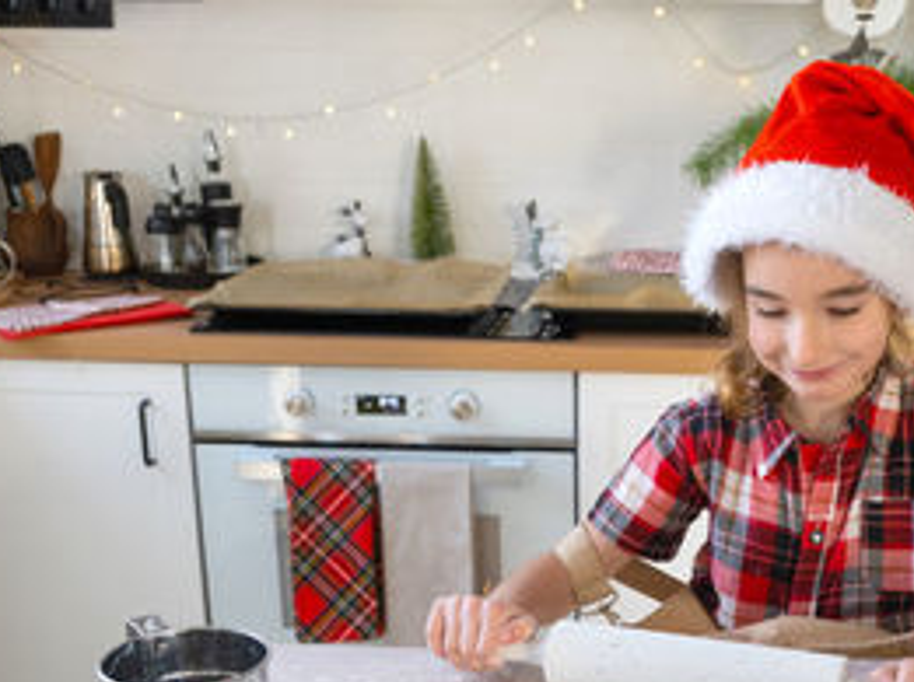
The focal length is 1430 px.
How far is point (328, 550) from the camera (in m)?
2.24
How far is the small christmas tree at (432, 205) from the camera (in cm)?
266.0
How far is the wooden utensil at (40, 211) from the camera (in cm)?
265.2
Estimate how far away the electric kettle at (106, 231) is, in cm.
261.3
